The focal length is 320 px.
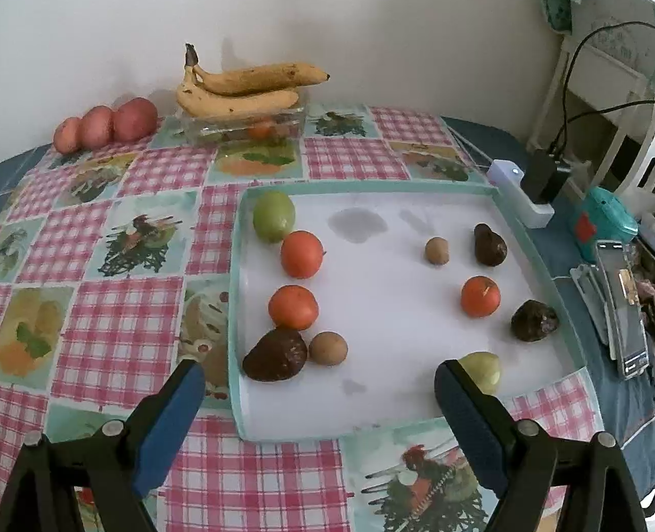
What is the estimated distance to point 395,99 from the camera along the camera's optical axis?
51.7 centimetres

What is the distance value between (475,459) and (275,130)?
420 millimetres

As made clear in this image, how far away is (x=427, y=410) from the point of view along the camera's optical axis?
20.5 cm

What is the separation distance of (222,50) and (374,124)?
0.959 feet

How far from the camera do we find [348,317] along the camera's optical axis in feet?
0.82

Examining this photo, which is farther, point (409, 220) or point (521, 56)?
point (521, 56)

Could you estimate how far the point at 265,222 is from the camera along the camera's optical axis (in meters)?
0.27

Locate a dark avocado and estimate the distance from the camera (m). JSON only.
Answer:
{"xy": [275, 354], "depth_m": 0.199}

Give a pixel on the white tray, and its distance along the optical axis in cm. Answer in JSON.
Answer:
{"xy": [395, 353], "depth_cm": 23.2}

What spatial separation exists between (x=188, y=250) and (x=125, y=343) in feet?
0.36

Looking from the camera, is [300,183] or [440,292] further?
[300,183]

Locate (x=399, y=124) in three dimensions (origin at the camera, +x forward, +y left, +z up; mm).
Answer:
(487, -124, 242)

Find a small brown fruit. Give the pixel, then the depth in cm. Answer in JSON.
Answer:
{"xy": [328, 347], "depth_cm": 21.0}

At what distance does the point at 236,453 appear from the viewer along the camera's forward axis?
0.18m

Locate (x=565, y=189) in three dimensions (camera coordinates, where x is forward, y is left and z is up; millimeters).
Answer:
(446, -442, 147)

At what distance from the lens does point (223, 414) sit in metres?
0.19

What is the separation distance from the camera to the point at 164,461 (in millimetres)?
65

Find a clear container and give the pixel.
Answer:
[242, 123]

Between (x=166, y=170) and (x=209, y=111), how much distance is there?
96 millimetres

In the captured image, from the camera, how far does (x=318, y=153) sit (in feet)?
1.29

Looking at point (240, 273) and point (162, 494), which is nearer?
point (162, 494)
